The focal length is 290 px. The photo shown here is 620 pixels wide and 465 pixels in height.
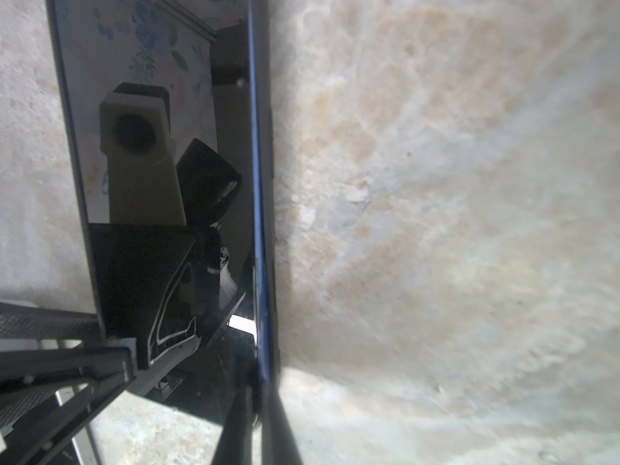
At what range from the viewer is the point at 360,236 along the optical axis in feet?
0.303

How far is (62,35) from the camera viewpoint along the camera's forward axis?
85 mm

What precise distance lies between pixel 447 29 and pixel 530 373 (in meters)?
0.090

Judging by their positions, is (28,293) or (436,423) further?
(28,293)

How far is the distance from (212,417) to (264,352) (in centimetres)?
4.3

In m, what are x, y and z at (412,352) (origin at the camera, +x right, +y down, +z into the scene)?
(0.031, 0.036, 0.099)

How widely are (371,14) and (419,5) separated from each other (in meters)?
0.011

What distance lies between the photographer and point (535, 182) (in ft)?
0.273

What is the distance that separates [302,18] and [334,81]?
0.018 m

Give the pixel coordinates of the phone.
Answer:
[160,112]

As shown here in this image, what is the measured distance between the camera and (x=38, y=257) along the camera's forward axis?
4.59 inches

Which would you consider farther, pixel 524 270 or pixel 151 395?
pixel 151 395

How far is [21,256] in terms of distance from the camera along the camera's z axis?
118 mm

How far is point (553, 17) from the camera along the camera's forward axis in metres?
0.075

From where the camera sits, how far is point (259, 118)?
84 millimetres

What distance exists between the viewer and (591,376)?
9.2 cm

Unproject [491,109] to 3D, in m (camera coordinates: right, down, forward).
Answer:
(0.043, -0.028, 0.081)
